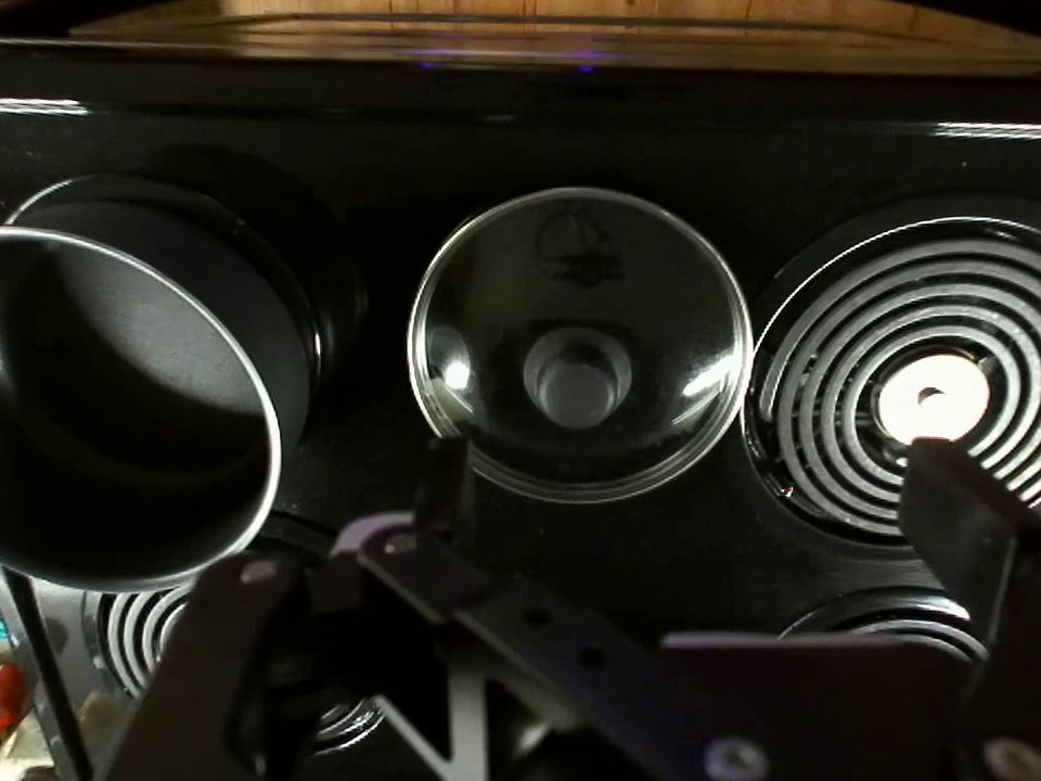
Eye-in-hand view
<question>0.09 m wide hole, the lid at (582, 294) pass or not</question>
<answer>no</answer>
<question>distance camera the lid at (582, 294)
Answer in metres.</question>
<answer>0.441 m</answer>
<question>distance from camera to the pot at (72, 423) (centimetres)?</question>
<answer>46.1 cm</answer>
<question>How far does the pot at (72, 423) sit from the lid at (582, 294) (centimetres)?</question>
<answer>30.4 cm</answer>
